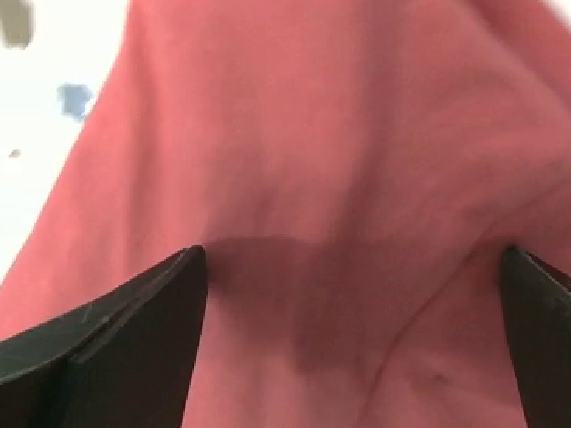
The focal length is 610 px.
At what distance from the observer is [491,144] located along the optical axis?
0.139m

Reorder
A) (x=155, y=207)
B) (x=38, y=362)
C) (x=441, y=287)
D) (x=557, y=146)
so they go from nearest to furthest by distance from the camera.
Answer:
(x=38, y=362), (x=557, y=146), (x=441, y=287), (x=155, y=207)

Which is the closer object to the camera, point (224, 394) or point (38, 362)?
point (38, 362)

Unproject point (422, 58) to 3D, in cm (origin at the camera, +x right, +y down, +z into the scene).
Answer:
(3.3, -3.8, 14.3)

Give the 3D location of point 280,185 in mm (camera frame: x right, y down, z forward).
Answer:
(-1, -7, 158)

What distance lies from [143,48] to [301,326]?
8.6cm

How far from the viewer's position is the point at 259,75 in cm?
15.7

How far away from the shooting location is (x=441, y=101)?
143mm

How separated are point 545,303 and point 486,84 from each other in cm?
5.5

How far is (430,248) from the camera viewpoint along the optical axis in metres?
0.150

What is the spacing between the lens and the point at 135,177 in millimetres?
176

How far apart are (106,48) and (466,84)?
0.102 metres

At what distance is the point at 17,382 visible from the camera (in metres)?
0.073

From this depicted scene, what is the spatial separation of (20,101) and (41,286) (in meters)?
0.056

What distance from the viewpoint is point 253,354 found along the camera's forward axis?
17.6cm

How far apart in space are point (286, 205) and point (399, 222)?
29 mm

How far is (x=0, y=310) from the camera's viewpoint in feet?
0.667

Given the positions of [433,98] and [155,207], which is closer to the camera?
[433,98]

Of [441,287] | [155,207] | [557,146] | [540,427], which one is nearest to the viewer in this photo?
[540,427]

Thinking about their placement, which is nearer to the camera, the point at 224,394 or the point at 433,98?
the point at 433,98

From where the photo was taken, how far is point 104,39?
0.177m

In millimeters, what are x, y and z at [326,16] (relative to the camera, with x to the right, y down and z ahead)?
(10, -48, 147)
